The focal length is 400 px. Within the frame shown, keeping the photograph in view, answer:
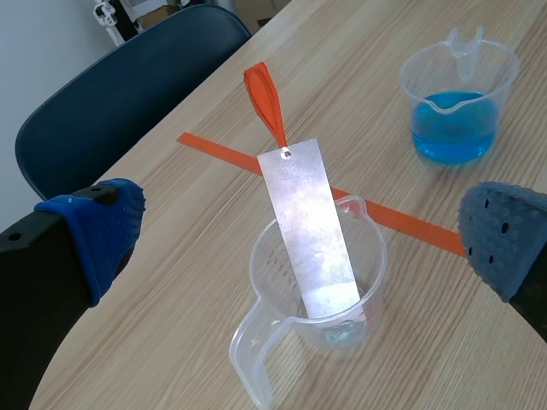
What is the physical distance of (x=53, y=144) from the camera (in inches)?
22.78

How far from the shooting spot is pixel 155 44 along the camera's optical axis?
656 millimetres

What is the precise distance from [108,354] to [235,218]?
180mm

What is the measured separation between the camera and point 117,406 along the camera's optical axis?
0.33m

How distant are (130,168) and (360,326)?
39.2 centimetres

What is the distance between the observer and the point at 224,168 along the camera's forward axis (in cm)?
48.3

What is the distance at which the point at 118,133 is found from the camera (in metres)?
0.64

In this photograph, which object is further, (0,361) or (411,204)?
(411,204)

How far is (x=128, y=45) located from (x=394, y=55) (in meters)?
0.42

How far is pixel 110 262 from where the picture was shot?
0.10 meters

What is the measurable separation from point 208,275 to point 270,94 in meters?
0.20

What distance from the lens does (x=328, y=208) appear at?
0.28 m

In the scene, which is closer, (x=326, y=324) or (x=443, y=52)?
(x=326, y=324)

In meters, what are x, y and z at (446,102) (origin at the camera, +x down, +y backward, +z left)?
(-0.106, -0.408, -0.179)

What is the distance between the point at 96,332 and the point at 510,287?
1.270ft

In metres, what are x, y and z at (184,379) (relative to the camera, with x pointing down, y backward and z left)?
(0.146, -0.327, 0.075)

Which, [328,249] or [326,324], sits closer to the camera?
[326,324]

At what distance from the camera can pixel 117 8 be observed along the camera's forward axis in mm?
1726

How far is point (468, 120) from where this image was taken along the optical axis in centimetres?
33.9

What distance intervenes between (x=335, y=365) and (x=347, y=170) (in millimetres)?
203

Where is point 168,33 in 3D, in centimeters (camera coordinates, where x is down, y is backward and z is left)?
(-29.2, -66.1, 17.9)

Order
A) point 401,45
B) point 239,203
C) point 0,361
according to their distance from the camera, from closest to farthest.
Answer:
point 0,361 < point 239,203 < point 401,45

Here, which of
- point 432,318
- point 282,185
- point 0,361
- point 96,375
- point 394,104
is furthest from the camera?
point 394,104
